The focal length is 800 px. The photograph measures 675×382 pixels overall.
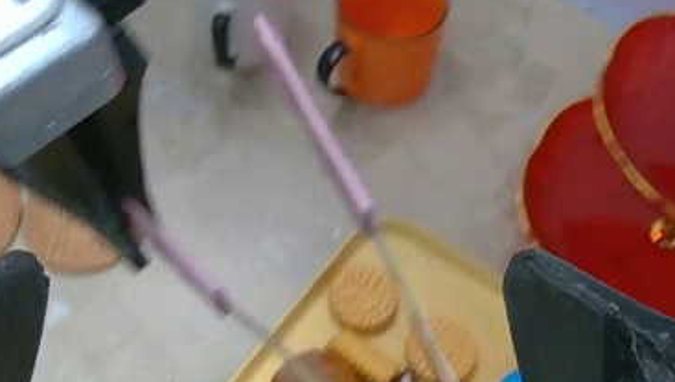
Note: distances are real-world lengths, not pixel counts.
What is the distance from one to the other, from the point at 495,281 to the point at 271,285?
0.161 metres

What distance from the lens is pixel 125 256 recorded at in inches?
13.11

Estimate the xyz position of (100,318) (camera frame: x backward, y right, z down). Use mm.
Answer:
(-561, -170, 91)

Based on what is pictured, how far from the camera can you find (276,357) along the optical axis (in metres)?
0.551

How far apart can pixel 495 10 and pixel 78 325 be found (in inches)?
18.01

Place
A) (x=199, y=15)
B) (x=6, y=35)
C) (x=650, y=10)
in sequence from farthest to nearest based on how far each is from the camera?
(x=650, y=10)
(x=199, y=15)
(x=6, y=35)

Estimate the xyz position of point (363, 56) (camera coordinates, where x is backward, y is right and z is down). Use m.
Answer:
(-0.615, 0.018, -0.104)

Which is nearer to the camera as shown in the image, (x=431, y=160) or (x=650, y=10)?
(x=431, y=160)

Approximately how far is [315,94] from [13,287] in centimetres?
55.9

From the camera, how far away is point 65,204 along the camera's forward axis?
29.7 centimetres

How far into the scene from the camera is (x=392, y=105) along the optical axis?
2.202ft

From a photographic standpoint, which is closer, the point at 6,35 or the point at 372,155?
the point at 6,35

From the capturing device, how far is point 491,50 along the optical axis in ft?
2.340

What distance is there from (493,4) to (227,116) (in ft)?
0.892

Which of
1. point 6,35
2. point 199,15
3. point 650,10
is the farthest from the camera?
point 650,10

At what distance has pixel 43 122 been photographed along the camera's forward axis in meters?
0.196

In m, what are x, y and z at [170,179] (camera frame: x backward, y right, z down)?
(-0.628, -0.134, -0.009)

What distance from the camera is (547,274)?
13.3cm

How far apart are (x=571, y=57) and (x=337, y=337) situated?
340 millimetres

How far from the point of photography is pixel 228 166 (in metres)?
0.636

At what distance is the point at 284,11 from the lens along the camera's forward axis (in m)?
0.661

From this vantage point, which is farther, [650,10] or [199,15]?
[650,10]

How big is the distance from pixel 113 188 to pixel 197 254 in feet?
0.945
